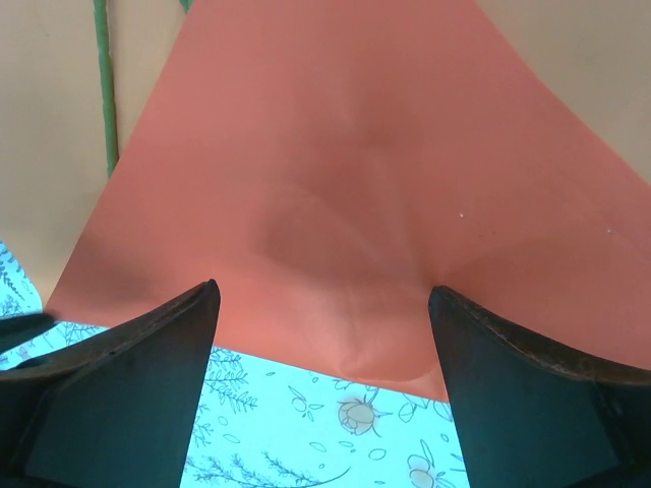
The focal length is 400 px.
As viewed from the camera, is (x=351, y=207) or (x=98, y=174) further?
(x=98, y=174)

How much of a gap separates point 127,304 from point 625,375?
235 millimetres

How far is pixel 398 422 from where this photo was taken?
173mm

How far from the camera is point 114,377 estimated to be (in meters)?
0.079

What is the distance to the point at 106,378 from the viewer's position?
7.6 cm

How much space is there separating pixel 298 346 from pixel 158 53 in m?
0.147

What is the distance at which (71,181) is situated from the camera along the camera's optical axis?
8.83 inches

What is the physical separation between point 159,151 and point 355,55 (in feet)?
0.348

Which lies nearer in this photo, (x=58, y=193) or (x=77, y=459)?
(x=77, y=459)

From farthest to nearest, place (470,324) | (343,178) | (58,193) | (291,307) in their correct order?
(58,193), (291,307), (343,178), (470,324)

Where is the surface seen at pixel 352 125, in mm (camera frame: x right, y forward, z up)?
(9, 150, 44)

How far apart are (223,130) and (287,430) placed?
0.490ft

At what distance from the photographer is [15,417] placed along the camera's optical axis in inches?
2.16

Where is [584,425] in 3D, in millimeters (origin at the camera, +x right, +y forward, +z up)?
(40, 61, -28)

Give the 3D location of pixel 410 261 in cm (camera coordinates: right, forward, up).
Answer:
(3.2, 15.3, -0.7)

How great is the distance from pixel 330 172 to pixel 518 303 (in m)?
0.084

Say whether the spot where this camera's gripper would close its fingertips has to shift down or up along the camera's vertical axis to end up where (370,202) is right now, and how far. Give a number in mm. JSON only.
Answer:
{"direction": "up", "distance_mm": 34}

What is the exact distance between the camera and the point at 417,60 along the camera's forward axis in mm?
135

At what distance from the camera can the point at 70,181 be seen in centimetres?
22.5

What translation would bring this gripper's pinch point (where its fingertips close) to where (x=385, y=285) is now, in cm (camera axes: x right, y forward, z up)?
(2.5, 1.1, 0.2)

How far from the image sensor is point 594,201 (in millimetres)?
123

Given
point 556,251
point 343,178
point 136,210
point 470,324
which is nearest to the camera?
point 470,324

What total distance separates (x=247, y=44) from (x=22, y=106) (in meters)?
0.158

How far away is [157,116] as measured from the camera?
0.614ft

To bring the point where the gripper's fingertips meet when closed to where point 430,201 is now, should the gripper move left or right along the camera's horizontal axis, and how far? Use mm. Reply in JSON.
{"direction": "right", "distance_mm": 39}

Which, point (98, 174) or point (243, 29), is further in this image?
point (98, 174)

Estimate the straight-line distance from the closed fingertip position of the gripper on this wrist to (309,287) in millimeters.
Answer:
26
